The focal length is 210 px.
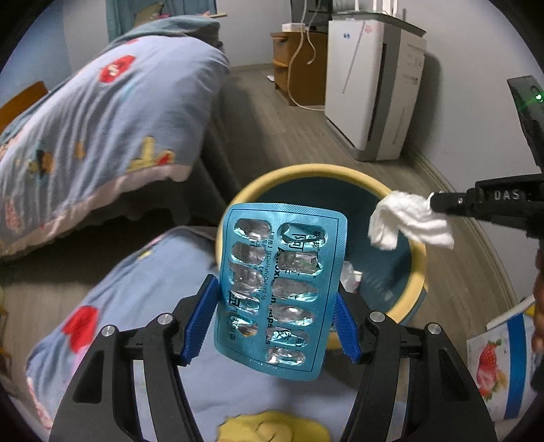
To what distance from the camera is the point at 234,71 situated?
7.182 ft

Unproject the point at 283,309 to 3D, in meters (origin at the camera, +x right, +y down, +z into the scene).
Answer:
(0.006, 0.042, 0.098)

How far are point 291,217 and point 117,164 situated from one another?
272mm

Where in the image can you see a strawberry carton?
(500, 364)

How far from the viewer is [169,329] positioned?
0.07 m

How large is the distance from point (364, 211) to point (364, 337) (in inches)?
11.36

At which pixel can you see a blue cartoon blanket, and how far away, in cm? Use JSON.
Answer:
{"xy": [143, 299], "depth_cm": 21.8}

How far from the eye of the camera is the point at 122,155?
218mm

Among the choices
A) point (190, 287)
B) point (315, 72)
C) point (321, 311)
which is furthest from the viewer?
point (315, 72)

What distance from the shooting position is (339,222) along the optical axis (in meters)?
0.10

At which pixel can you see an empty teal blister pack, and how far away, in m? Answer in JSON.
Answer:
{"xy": [279, 289], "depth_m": 0.100}

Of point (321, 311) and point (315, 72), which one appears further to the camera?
point (315, 72)

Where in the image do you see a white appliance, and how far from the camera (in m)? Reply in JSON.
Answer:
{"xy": [374, 85], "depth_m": 0.518}

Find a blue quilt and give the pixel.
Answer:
(85, 119)

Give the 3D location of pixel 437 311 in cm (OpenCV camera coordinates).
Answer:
(43.3, 22.8, 38.6)

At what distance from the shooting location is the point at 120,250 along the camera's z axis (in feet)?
1.78

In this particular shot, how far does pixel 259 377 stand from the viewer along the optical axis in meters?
0.17

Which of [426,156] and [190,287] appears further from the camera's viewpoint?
[426,156]

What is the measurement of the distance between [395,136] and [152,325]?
0.91 meters

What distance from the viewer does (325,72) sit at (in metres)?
0.96

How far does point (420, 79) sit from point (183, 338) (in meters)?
0.92

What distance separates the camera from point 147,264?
0.25m
